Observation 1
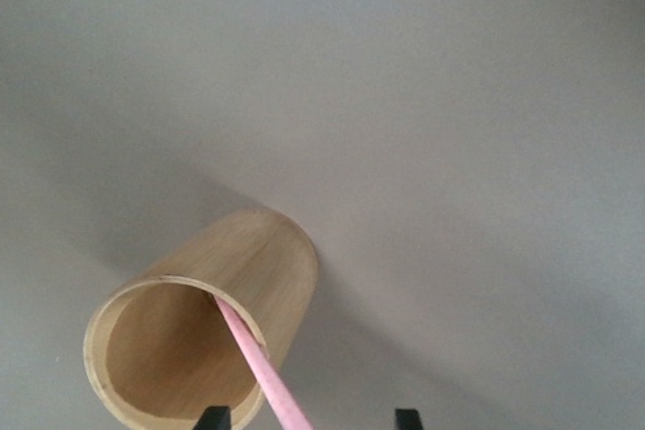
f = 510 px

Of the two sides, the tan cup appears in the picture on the left.
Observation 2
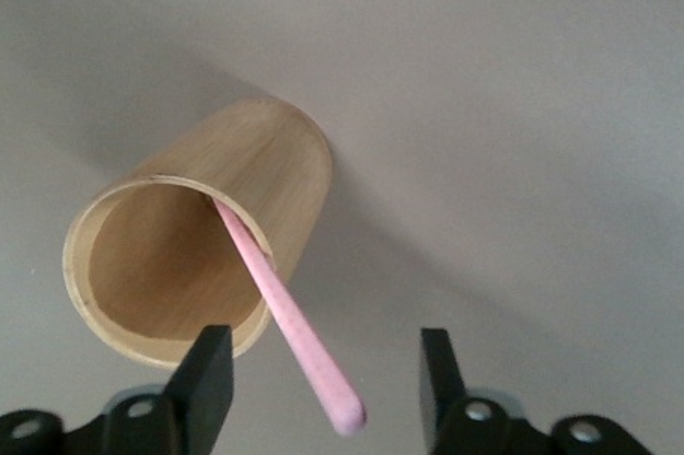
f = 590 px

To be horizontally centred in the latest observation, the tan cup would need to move right.
